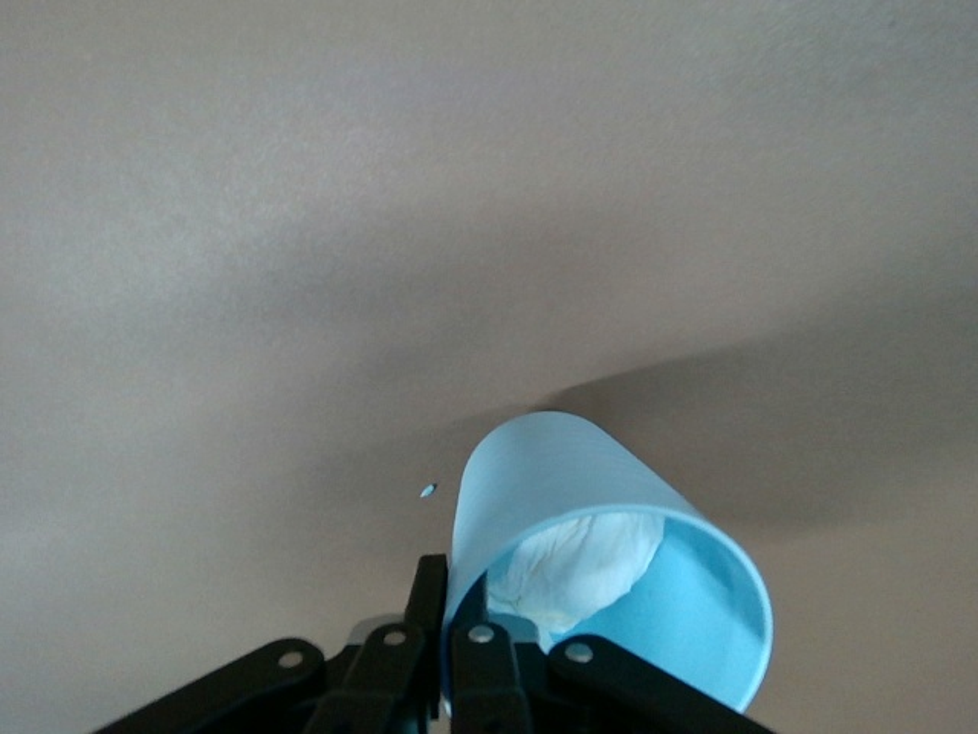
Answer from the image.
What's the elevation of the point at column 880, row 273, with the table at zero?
Measured up from the table, the point at column 880, row 273 is at 0.0 inches.
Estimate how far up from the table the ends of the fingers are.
To bring its tips level with the table, the hand must descend 2.8 inches.
